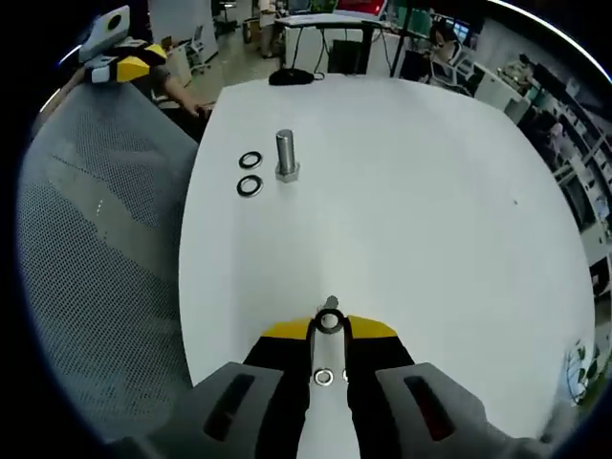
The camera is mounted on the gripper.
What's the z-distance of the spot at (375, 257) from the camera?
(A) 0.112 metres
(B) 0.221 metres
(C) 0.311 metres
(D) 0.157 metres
B
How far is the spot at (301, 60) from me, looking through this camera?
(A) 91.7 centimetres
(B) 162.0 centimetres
B
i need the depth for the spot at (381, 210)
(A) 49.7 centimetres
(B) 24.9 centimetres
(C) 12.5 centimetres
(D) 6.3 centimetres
B
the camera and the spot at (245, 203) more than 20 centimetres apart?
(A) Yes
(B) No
A
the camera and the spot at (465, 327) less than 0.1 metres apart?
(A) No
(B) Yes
A
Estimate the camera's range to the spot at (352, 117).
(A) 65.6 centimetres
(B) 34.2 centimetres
B
